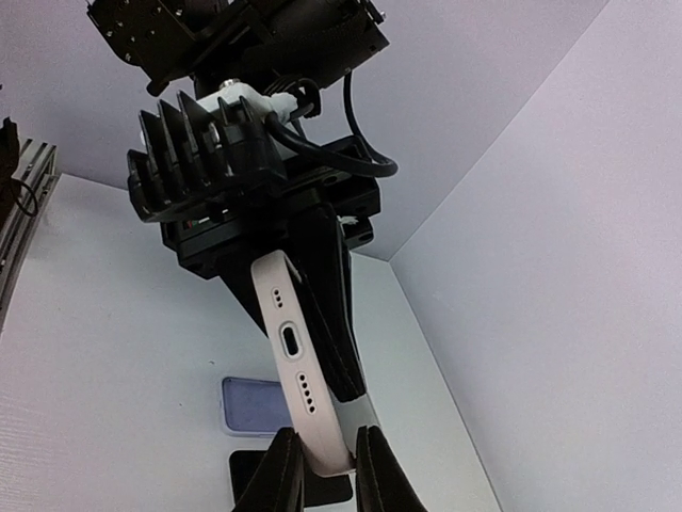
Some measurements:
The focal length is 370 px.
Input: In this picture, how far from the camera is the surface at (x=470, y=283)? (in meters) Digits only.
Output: 0.688
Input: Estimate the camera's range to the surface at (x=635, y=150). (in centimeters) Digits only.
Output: 44.6
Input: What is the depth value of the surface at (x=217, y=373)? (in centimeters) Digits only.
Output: 41.2
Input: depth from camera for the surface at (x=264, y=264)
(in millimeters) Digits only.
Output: 118
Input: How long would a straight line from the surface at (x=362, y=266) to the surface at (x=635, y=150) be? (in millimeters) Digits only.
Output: 584
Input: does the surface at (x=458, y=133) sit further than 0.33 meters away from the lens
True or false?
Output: True.
